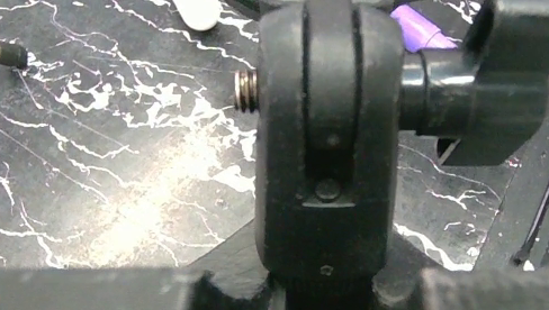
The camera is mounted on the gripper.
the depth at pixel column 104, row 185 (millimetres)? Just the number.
374
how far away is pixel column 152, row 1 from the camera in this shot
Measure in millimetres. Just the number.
466
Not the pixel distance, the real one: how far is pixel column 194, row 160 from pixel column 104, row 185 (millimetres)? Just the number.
67
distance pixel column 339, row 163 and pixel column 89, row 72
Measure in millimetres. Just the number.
406
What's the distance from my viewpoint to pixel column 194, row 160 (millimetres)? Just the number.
382
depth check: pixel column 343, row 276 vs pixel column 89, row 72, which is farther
pixel column 89, row 72
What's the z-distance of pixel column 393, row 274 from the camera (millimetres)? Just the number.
75
